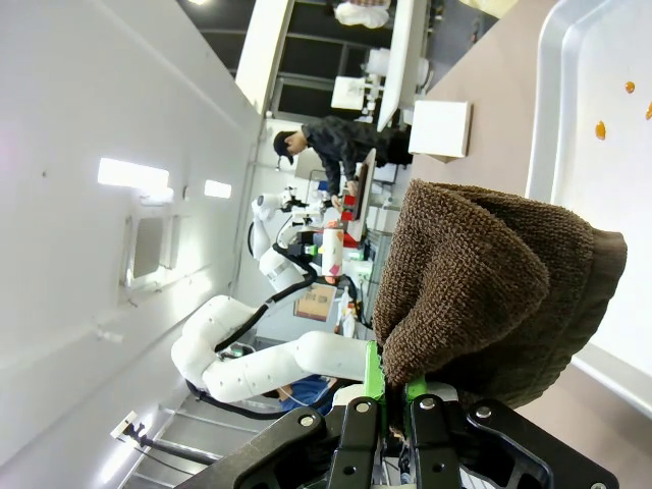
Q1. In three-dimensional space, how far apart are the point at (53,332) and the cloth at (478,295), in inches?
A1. 95.1in.

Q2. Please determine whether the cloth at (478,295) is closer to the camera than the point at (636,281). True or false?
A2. True.

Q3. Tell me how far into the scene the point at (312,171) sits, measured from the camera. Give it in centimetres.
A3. 625.3cm.

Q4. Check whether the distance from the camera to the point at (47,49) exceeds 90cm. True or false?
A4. True.

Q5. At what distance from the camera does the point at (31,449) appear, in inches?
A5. 58.6in.

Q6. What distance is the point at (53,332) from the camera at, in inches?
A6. 71.0in.

